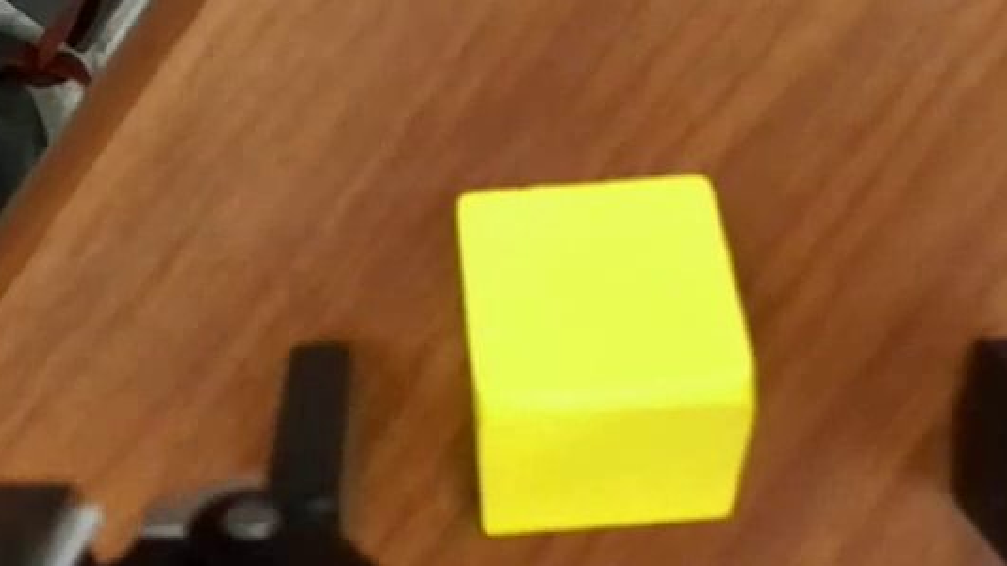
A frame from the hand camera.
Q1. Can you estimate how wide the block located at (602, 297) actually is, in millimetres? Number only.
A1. 29

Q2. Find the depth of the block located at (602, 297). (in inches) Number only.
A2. 5.9

